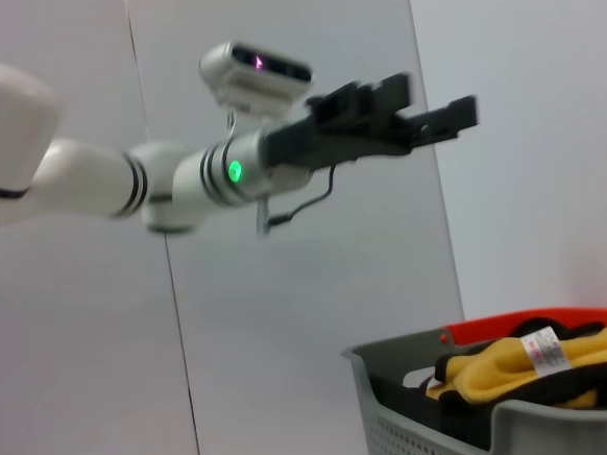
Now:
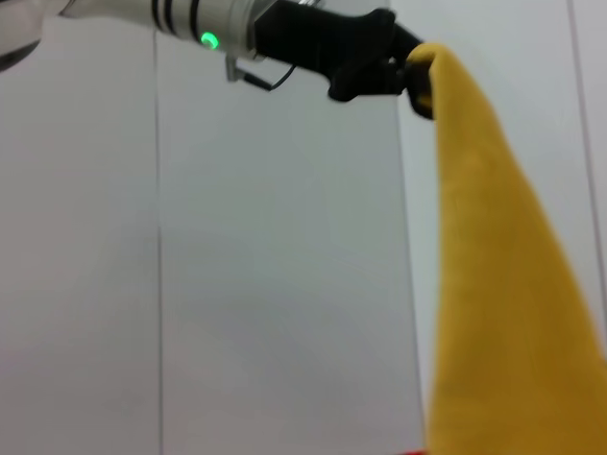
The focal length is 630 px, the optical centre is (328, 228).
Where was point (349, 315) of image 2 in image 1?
[368, 194]
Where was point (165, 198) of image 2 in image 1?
[145, 81]
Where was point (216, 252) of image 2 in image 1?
[211, 137]
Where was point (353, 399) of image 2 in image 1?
[380, 282]
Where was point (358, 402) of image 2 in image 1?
[386, 285]
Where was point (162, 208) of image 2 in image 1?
[143, 92]
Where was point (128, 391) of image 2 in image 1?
[136, 295]
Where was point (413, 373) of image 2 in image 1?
[443, 249]
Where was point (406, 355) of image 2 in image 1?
[433, 231]
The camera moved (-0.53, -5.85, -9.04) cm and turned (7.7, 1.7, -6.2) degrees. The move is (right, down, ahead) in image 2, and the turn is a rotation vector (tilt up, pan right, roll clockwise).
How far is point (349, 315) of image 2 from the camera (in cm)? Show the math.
In image 1: (368, 194)
Lens distortion: small
With the camera's turn undone = (368, 194) rotated by (-7.7, -1.7, 6.2) degrees = (348, 282)
Shift in y = 282 - 315 = -33 px
Pixels from centre = 282 - 228 = 54 px
Depth = (focal length * move down - pixels from centre * move ahead) / shift = (630 * (-5.85) - 54 * (-9.04)) / (-33) = (-3685.5 - (-488.16)) / (-33) = -3197.34 / (-33) = 96.9 cm
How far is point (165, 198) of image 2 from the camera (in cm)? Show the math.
In image 1: (145, 81)
Lens distortion: small
With the camera's turn undone = (145, 81) rotated by (-7.7, -1.7, 6.2) degrees = (141, 148)
Shift in y = 148 - 198 = -50 px
Pixels from centre = 148 - 228 = -80 px
Depth = (focal length * move down - pixels from centre * move ahead) / shift = (630 * (-5.85) - (-80) * (-9.04)) / (-50) = (-3685.5 - 723.2) / (-50) = -4408.7 / (-50) = 88.2 cm
